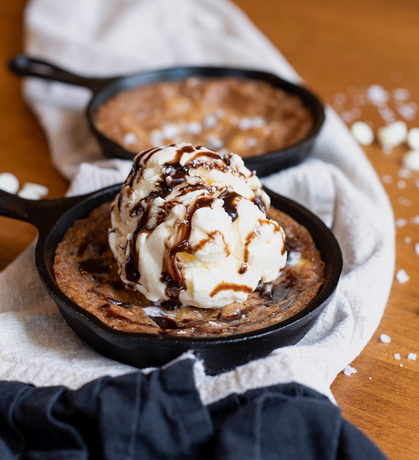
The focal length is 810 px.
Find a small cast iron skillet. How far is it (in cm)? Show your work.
Position in the image: (167, 76)
Edge pixels: (9, 66), (318, 131)
Apparent size = sqrt((318 - 9)^2 + (131 - 66)^2) = 316 px
Physical size ≈ 18.7 cm
Depth = focal length * physical size / apparent size = 810 * 18.7 / 316 = 47.9 cm
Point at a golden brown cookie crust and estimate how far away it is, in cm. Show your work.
Position in the image: (167, 318)
Edge pixels: (55, 277), (316, 294)
Apparent size = sqrt((316 - 55)^2 + (294 - 277)^2) = 262 px
Physical size ≈ 10.4 cm
Depth = focal length * physical size / apparent size = 810 * 10.4 / 262 = 32.2 cm
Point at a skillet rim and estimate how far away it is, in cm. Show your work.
Position in the image: (191, 339)
Edge pixels: (38, 270), (337, 282)
Apparent size = sqrt((337 - 38)^2 + (282 - 270)^2) = 299 px
Physical size ≈ 11.4 cm
Depth = focal length * physical size / apparent size = 810 * 11.4 / 299 = 30.9 cm
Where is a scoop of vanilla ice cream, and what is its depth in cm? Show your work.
Position in the image: (194, 228)
Edge pixels: (122, 190), (279, 272)
Apparent size = sqrt((279 - 122)^2 + (272 - 190)^2) = 177 px
Physical size ≈ 7.0 cm
Depth = focal length * physical size / apparent size = 810 * 7.0 / 177 = 32.0 cm
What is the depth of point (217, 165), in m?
0.329
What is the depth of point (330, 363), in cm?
31.0
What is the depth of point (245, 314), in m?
0.315
